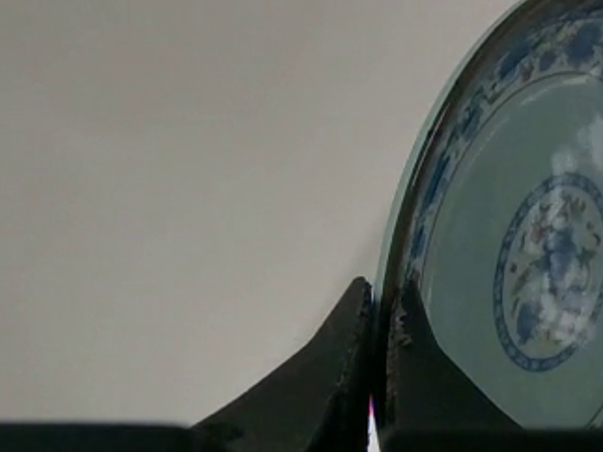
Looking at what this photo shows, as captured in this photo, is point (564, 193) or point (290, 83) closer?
point (564, 193)

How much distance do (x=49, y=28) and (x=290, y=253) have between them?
0.219 metres

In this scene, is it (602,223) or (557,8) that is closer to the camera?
(557,8)

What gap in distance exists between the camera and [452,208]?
15.8 cm

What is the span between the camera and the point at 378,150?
506 millimetres

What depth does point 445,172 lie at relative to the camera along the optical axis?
0.150 m

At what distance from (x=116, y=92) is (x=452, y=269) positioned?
26.9 cm

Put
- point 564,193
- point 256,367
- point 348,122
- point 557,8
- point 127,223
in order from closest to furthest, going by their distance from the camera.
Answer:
point 557,8
point 564,193
point 127,223
point 348,122
point 256,367

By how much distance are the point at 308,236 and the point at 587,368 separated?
1.058 ft

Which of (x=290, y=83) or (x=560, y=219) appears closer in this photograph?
(x=560, y=219)

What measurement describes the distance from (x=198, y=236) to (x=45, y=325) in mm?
98

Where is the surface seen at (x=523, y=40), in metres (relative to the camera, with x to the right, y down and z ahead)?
(0.048, -0.040, 0.154)

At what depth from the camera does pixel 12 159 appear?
0.376 metres

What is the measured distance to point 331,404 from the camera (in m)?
0.086

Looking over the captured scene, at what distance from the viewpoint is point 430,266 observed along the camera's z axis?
15.6 centimetres

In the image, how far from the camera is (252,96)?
430 mm

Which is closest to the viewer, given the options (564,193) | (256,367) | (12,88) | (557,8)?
(557,8)

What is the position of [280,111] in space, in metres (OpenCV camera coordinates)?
(-0.011, -0.069, 0.445)

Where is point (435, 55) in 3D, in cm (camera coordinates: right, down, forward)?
(9.2, -11.7, 49.1)

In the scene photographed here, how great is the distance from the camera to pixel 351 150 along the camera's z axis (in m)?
0.493

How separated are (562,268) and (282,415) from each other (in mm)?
127

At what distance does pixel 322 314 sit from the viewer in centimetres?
56.3

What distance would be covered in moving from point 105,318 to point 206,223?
80 mm
